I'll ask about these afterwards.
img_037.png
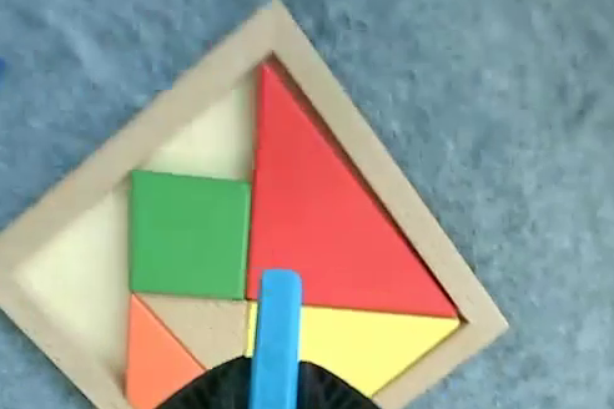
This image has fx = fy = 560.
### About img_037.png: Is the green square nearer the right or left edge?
Left

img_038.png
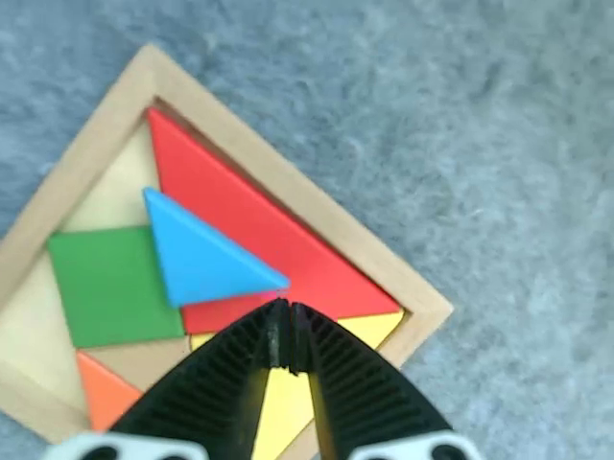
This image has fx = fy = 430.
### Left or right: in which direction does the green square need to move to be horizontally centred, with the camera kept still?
Right

